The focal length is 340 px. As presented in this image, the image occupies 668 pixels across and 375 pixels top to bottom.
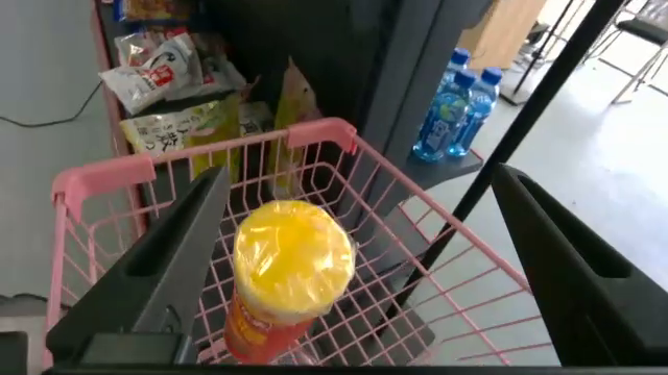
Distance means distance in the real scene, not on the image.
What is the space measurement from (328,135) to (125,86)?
49.1 centimetres

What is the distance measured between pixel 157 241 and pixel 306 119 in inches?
17.05

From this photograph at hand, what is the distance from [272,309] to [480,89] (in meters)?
0.67

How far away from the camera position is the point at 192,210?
0.10 metres

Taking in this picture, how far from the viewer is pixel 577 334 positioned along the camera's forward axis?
7.9 cm

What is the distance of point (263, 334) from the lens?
23.6cm

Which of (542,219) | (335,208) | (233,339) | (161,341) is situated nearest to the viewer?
(161,341)

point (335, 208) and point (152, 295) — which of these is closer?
point (152, 295)

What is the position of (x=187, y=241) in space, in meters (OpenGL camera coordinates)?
(-0.040, -0.015, -0.092)

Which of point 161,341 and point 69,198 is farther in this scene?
point 69,198

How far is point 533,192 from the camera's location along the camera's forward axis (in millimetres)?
106

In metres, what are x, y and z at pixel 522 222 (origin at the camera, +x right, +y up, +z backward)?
(0.057, -0.011, -0.104)

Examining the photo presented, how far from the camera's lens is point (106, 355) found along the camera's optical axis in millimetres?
60

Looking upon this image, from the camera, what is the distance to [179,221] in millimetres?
97

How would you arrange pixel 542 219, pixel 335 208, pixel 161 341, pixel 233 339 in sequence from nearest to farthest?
pixel 161 341 → pixel 542 219 → pixel 233 339 → pixel 335 208

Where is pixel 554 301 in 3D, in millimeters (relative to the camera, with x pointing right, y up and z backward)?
(56, -30, -87)

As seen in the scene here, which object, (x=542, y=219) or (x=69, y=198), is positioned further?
(x=69, y=198)

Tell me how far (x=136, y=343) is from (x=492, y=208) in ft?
5.68

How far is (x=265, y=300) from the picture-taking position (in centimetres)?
18.6

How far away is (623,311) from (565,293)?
0.02 m

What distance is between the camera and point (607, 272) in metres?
0.08

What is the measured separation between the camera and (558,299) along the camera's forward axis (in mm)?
86
